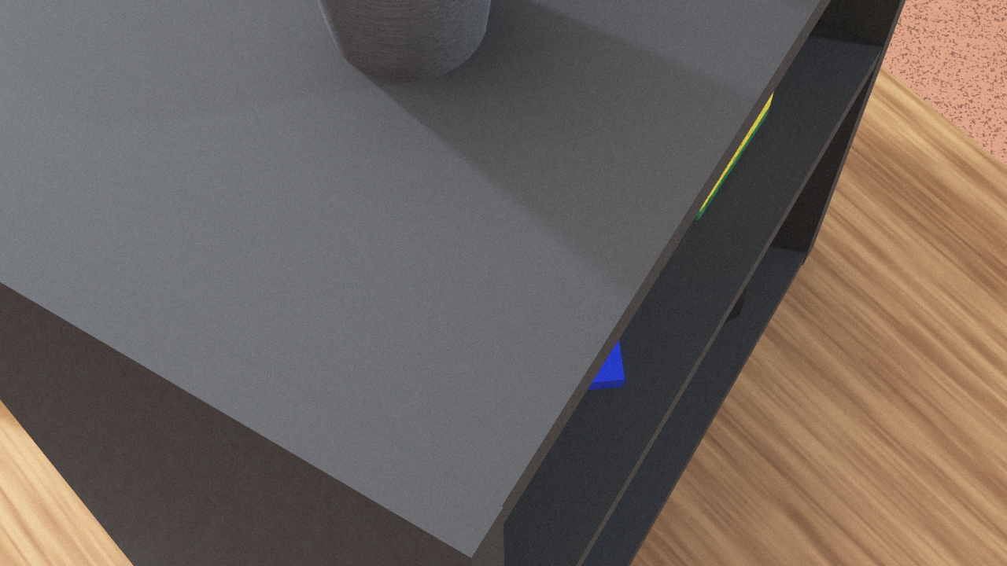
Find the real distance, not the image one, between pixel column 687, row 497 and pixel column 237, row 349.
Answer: 43.5 cm
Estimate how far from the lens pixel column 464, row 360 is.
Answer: 35.1 cm
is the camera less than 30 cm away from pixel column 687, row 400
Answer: no
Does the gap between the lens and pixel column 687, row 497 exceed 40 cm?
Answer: yes
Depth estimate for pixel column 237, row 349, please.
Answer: 35.3 cm
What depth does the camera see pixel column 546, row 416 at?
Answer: 34.4 cm
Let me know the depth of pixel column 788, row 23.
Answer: 40.2 cm
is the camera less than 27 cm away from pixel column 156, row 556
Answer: no
